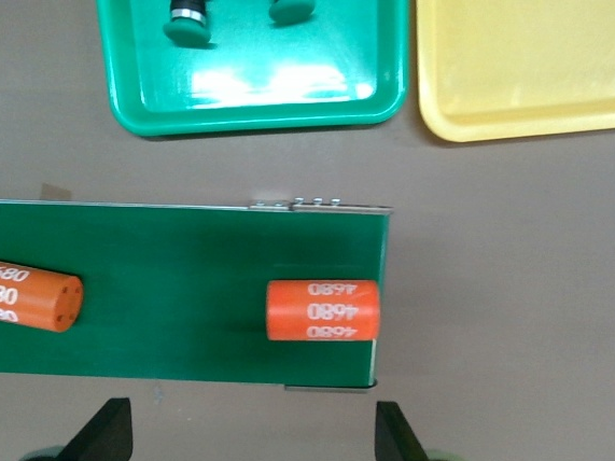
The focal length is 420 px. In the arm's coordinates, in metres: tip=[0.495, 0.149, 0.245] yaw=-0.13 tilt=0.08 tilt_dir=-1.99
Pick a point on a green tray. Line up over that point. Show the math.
Green tray: pixel (333, 69)
Spot straight below the gripper: (273, 301)
Error right in the image ≈ 0.053 m
Error up in the image ≈ 0.184 m
Image right, in the arm's axes = (cos(yaw), sin(yaw)) = (cos(-0.13), sin(-0.13)) = (0.992, -0.130)
Image up, in the arm's axes = (-sin(yaw), cos(yaw)) = (0.130, 0.992)
Move = error right × image right + error up × image up = 0.053 × (0.992, -0.130) + 0.184 × (0.130, 0.992) = (0.076, 0.176) m
Target = tip + move = (0.495, 0.149) + (0.076, 0.176) = (0.571, 0.325) m
Length of the move = √(0.076² + 0.176²) = 0.192 m
Already lined up (within 0.02 m)? 0.192 ≥ 0.02, so no
